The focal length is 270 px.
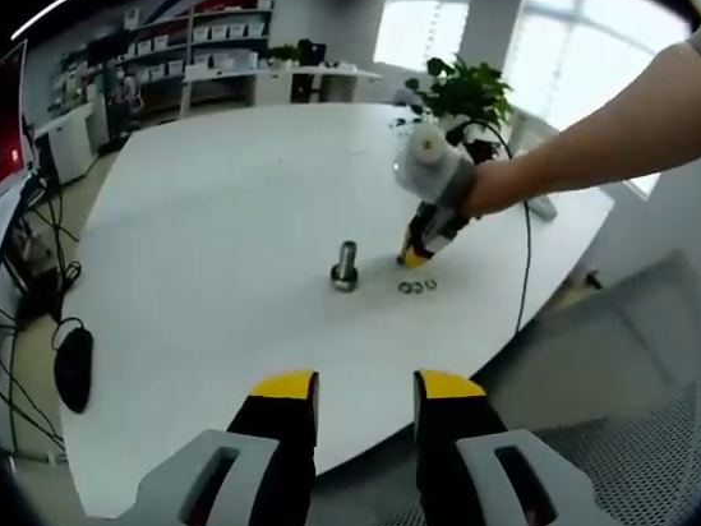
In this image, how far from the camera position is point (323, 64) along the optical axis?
293.7cm

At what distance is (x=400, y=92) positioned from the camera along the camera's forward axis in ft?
10.006

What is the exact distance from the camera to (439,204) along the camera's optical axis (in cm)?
28.4

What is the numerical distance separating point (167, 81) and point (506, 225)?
533.4cm

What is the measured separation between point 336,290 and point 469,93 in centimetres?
86.9

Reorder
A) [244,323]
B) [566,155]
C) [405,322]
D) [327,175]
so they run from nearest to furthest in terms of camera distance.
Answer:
[566,155] < [244,323] < [405,322] < [327,175]

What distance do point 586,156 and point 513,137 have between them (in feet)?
3.475

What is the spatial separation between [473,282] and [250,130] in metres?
0.764

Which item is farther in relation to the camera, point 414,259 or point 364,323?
point 414,259

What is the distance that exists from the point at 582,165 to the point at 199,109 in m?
4.409

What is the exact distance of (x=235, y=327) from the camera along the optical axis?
28.9 cm

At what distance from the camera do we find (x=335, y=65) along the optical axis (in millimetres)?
2971

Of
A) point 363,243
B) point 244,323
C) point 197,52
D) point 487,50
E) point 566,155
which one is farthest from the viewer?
point 197,52

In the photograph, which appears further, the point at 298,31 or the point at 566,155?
the point at 298,31

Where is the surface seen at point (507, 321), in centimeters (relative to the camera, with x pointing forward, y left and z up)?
(34.5, -23.0, -8.8)

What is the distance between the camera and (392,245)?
430 millimetres

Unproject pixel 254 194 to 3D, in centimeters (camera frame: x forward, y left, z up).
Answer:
(48.3, 18.4, 12.9)

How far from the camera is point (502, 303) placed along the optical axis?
0.369 metres

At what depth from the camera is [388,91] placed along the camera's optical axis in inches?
135.06

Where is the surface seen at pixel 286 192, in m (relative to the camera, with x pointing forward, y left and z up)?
(0.503, 0.124, 0.136)

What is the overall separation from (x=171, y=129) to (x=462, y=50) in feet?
9.731

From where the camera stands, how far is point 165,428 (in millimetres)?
187

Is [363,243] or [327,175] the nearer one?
[363,243]
